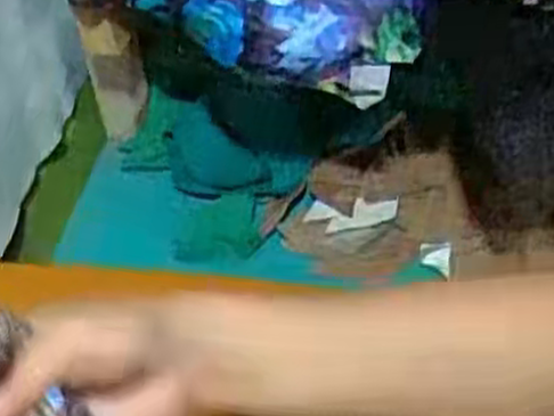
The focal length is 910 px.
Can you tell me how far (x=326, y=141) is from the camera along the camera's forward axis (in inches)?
37.97

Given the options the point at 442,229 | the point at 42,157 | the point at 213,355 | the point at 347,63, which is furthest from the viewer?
the point at 42,157

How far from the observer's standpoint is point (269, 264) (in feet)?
2.886

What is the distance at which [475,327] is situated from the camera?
1.318ft

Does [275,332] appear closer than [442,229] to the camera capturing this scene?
Yes

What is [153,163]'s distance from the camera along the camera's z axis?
931 millimetres

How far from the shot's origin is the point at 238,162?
933 mm

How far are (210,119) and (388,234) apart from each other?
8.83 inches

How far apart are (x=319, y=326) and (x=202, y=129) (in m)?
0.565

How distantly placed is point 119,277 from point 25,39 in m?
0.306

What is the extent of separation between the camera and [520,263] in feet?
2.808

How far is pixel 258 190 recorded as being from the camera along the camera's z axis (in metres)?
0.914

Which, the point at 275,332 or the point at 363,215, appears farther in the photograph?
the point at 363,215

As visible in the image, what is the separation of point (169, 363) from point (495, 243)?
544 millimetres

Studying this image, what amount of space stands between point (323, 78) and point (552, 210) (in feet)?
0.937

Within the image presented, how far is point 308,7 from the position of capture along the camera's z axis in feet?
2.173

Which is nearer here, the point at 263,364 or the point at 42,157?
the point at 263,364

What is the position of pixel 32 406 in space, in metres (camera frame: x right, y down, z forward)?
(-0.094, 0.076, 0.355)

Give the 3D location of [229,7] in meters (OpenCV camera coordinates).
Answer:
(-0.036, -0.150, 0.674)

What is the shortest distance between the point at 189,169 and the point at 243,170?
0.179 ft

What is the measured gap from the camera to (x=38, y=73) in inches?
36.65

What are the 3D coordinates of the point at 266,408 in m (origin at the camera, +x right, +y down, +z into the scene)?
(-0.005, 0.087, 0.403)

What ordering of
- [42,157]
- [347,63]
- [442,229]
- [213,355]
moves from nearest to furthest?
[213,355] < [347,63] < [442,229] < [42,157]
